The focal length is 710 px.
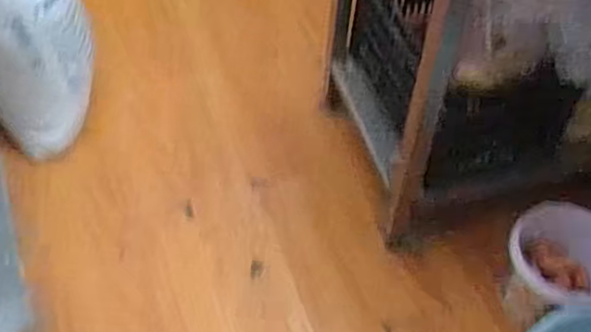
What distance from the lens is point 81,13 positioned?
1642 millimetres

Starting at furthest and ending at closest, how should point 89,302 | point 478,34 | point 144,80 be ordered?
point 144,80, point 89,302, point 478,34

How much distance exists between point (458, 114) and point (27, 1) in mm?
916

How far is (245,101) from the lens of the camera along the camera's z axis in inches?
74.28

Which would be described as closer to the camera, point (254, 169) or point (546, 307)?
point (546, 307)

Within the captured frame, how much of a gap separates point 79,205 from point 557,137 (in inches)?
41.43

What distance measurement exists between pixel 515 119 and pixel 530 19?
0.650 feet

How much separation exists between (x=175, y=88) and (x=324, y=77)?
0.416 m

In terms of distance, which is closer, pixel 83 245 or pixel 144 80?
pixel 83 245

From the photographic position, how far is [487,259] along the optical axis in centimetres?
147.2

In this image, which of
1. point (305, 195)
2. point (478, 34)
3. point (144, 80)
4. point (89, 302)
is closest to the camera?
point (478, 34)

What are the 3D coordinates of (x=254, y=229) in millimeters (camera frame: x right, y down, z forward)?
(-94, 143, 1614)

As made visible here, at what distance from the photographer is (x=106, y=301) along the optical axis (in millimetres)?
1488

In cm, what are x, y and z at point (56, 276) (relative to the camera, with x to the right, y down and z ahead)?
(-51.0, 23.5, 151.3)

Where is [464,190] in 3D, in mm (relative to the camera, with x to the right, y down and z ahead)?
(346, 49, 1460)

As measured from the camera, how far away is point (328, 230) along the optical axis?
5.275ft

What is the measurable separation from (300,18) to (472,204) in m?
0.851

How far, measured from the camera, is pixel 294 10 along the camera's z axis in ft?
6.791

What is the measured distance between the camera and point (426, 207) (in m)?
1.464

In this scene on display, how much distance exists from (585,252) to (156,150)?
1.012 m

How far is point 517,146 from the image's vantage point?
1.411 m

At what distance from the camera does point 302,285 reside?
1.517 m

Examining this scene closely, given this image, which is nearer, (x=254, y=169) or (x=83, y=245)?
(x=83, y=245)
